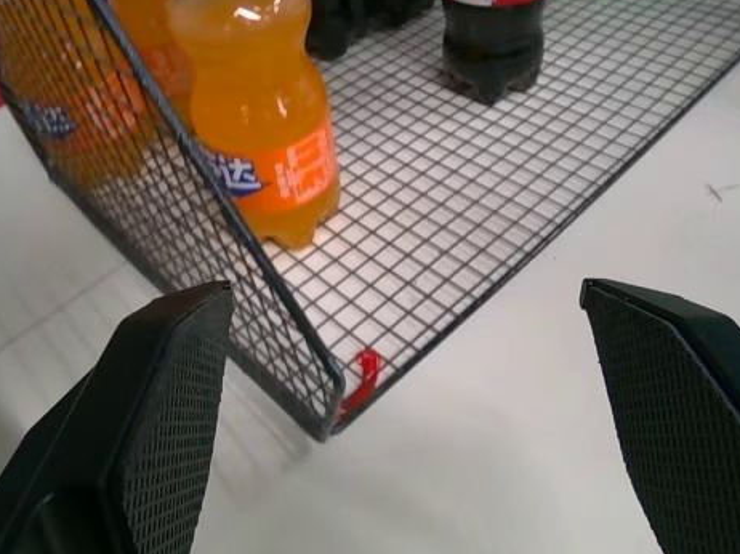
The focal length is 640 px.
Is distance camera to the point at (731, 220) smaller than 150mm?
No
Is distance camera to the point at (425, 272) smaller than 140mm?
No
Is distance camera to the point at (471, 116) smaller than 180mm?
No
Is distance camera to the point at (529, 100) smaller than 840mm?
Yes
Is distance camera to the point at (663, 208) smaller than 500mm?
Yes
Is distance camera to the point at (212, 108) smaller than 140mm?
No
